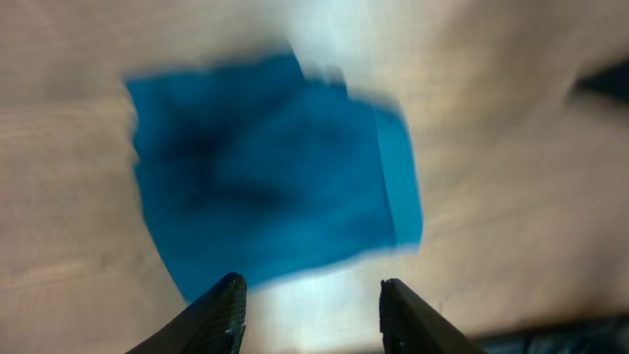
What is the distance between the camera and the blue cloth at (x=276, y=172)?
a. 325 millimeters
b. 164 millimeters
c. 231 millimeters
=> a
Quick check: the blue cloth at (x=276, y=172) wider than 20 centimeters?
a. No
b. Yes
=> b
